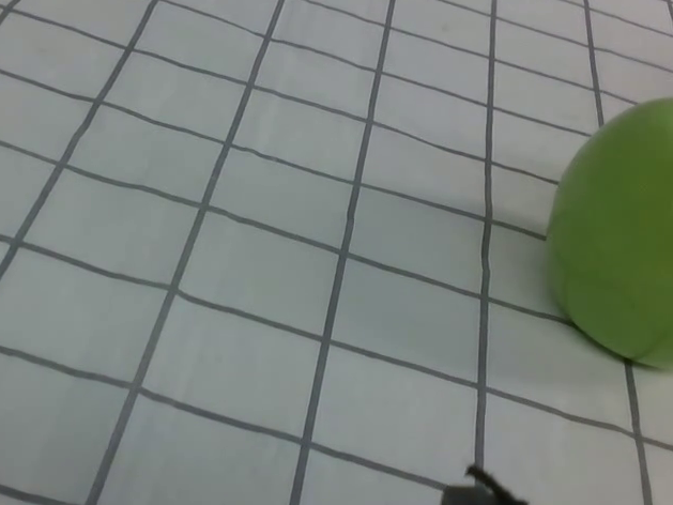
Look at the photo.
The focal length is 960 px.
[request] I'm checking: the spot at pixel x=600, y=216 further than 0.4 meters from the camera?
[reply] No.
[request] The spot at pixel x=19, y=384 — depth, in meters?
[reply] I'd say 0.242 meters.
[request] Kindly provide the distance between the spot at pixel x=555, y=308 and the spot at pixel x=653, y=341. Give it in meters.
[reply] Around 0.036 meters, point to point.
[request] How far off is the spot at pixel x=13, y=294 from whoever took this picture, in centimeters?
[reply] About 26.3 centimeters.
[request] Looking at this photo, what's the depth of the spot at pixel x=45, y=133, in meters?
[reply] About 0.318 meters.
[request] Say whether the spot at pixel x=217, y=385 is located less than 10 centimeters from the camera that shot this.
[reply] No.
